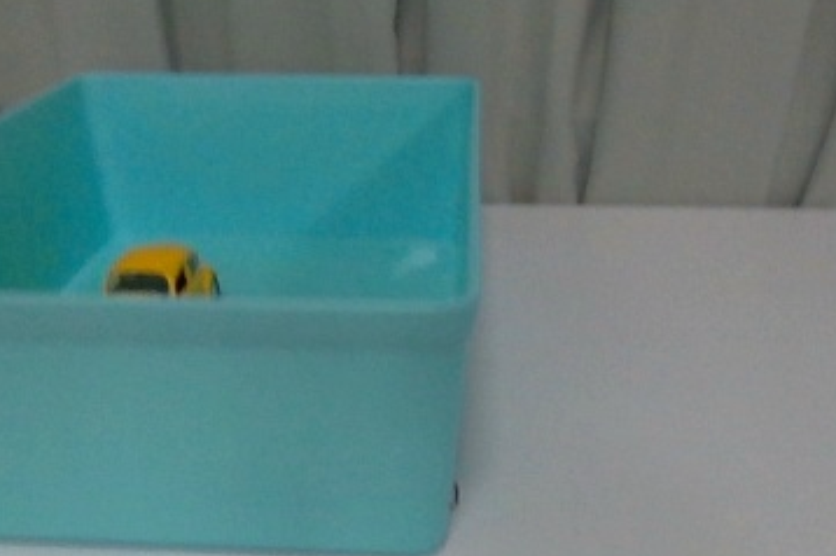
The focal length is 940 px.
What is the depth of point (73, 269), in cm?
56.7
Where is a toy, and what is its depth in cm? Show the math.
Position in the image: (162, 267)
Edges: (110, 269), (213, 269)
Span in pixels = 213 − 110 = 103 px
Real span ≈ 5.6 cm
Depth = focal length × real span ÷ span in pixels = 940 × 5.6 ÷ 103 = 51.1 cm
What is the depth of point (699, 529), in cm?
37.6
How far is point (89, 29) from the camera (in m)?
0.596
